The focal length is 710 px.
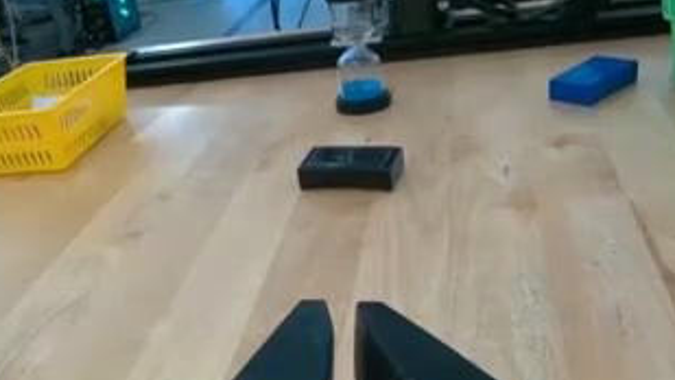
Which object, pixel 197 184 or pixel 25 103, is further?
pixel 25 103

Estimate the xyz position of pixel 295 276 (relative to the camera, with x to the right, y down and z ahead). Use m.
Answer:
(-0.022, 0.045, 0.365)

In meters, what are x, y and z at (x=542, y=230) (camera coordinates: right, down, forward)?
(0.104, 0.021, 0.374)

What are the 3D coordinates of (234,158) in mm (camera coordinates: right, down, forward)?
(-77, -23, 523)

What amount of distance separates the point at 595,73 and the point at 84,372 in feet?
1.33

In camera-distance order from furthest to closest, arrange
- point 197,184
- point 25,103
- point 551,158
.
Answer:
point 25,103, point 197,184, point 551,158

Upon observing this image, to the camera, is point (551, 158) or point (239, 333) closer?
point (239, 333)

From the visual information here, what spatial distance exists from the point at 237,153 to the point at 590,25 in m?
0.34

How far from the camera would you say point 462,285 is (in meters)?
0.34

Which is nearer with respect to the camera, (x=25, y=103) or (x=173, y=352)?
(x=173, y=352)

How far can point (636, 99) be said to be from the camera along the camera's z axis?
513 millimetres

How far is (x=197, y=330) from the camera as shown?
0.33 meters

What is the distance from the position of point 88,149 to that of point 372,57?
0.814ft

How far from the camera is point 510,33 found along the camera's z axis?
0.66 meters

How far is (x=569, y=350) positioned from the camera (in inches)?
11.42

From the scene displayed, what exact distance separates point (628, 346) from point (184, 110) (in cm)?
45.2

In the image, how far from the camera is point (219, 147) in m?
0.55

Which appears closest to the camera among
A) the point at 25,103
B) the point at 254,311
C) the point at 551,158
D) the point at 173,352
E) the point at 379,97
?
the point at 173,352

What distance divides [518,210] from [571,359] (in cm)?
12.4

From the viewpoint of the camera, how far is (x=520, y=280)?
1.103 ft

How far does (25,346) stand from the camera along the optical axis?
339mm

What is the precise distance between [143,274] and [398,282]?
143 millimetres

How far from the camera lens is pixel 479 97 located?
1.849ft
